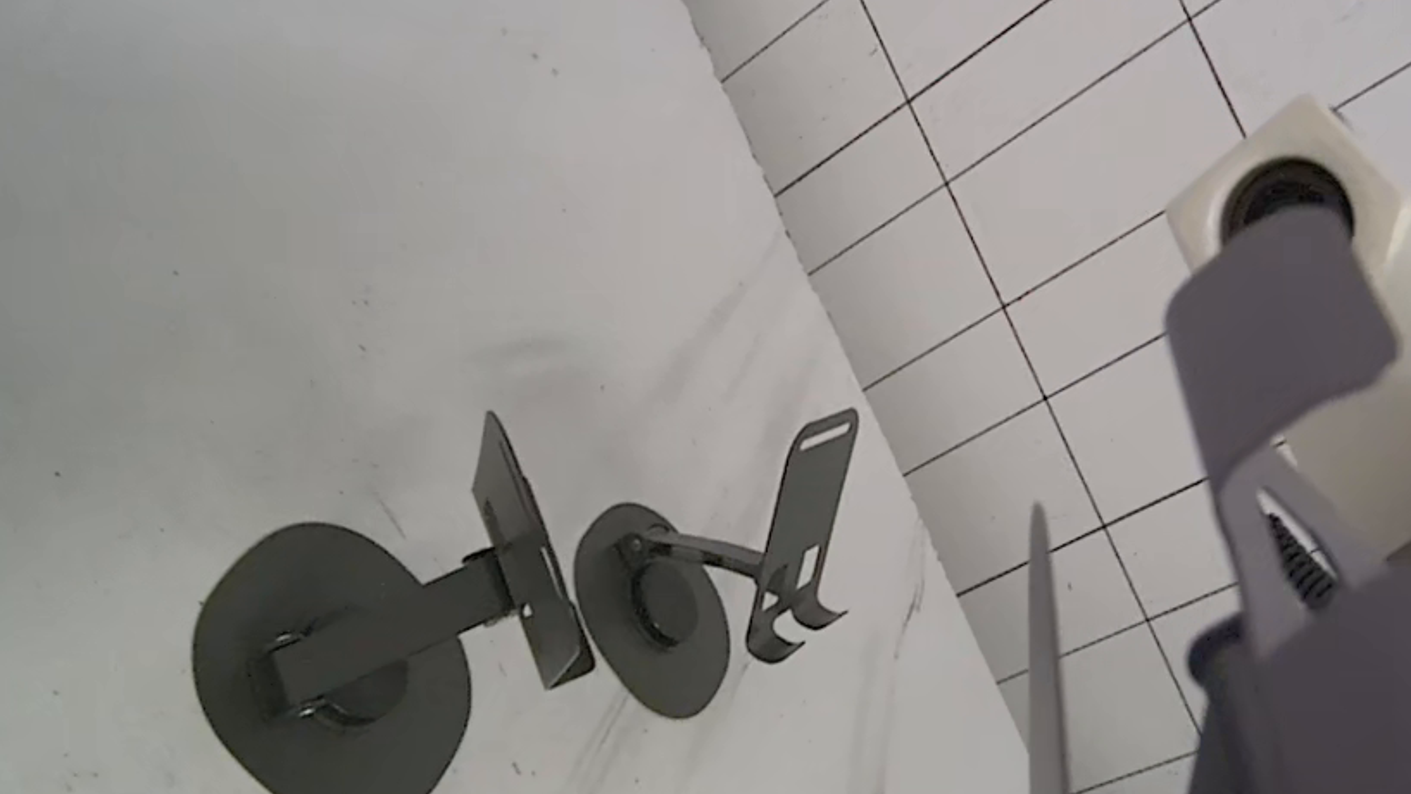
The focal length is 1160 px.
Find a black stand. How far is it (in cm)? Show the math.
Position in the image: (321, 648)
Opposite edges: (328, 523), (454, 755)
Size in the image = √((454 - 328)² + (755 - 523)²) = 264 px
Physical size ≈ 7.7 cm
Depth = focal length × physical size / size in the image = 1160 × 7.7 / 264 = 33.8 cm
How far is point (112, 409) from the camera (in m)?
0.31
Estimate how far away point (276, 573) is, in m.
0.33
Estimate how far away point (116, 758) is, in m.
0.28
